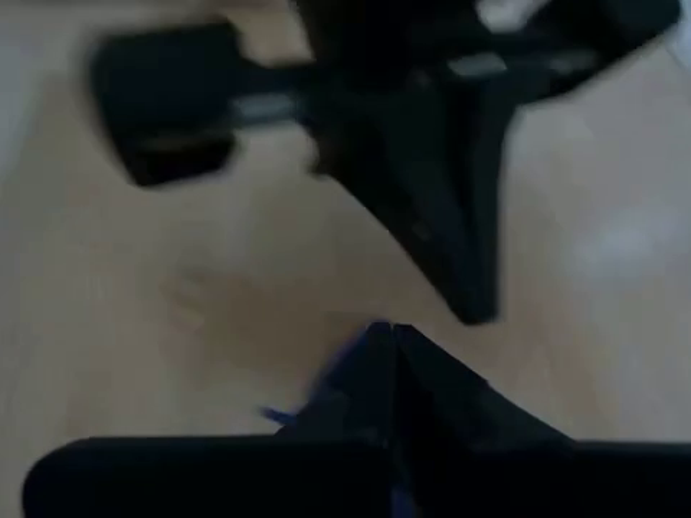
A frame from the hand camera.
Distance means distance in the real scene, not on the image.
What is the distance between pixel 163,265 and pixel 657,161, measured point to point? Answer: Approximately 27.1 cm.
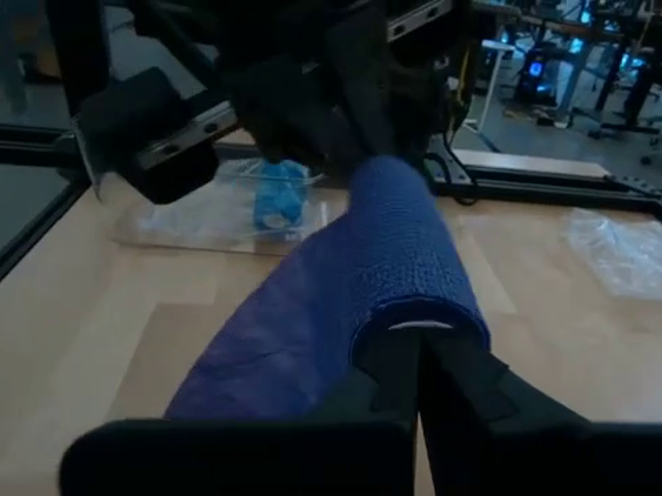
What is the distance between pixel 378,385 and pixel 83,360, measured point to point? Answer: Approximately 29.5 cm.
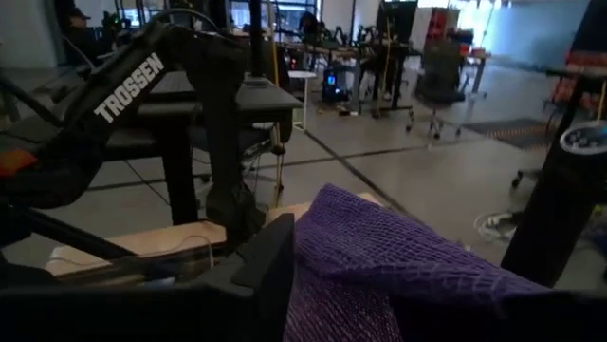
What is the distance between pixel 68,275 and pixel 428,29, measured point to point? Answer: Approximately 508.0 cm.
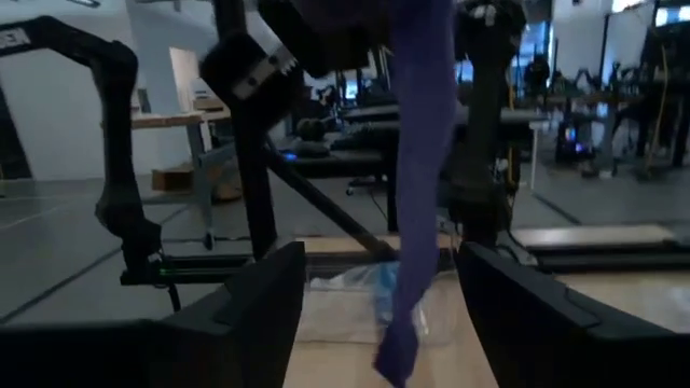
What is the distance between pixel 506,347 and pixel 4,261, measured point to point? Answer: Approximately 367.7 cm.
